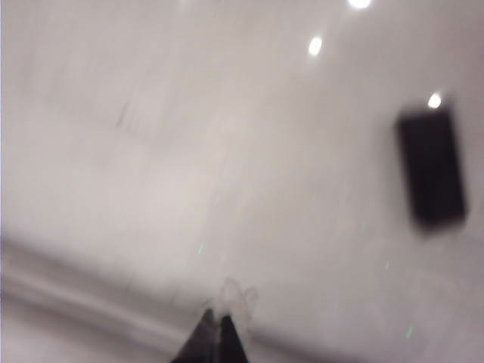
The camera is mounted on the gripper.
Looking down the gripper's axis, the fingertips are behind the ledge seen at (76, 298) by 120 mm.
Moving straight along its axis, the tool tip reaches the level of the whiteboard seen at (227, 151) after 186 mm.
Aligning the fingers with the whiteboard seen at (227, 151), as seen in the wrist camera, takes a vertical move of 38 mm up.
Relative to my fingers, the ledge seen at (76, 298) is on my left.
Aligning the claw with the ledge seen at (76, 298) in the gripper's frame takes 178 mm left and 115 mm down.
